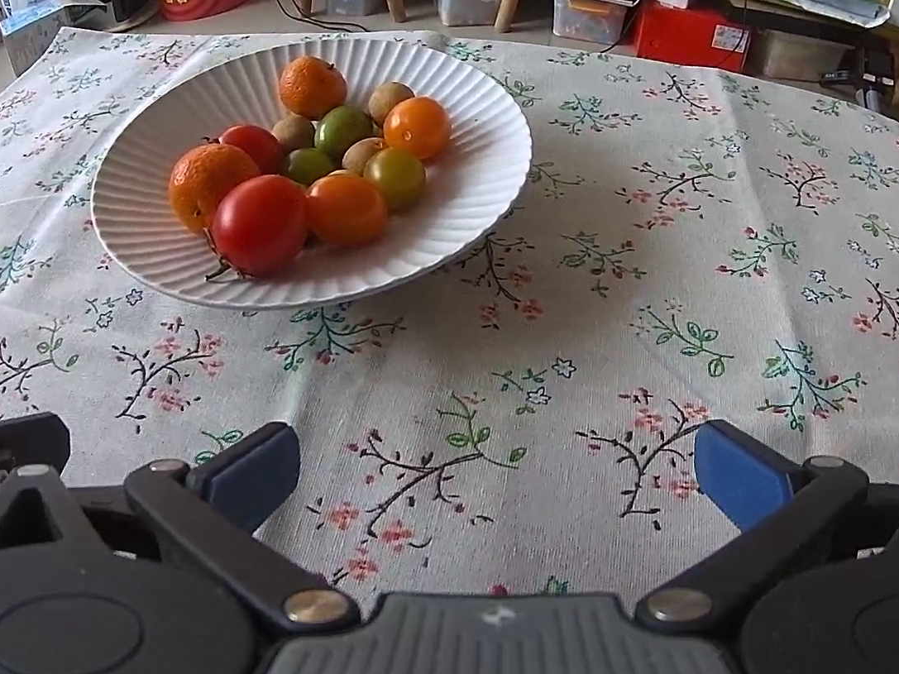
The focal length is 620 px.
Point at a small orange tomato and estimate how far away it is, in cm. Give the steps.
Position in the image: (416, 126)
Endpoints: (389, 113), (448, 139)
Apparent span = √((448 − 389)² + (139 − 113)²) = 64 px
Actual span ≈ 3.1 cm
Depth = focal length × actual span / apparent span = 620 × 3.1 / 64 = 30.0 cm
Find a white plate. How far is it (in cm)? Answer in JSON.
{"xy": [475, 179], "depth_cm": 27.5}
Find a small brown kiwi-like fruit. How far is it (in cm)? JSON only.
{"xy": [388, 93], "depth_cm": 29.9}
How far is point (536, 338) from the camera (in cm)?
25.0
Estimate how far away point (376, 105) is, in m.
0.30
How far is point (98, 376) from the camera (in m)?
0.22
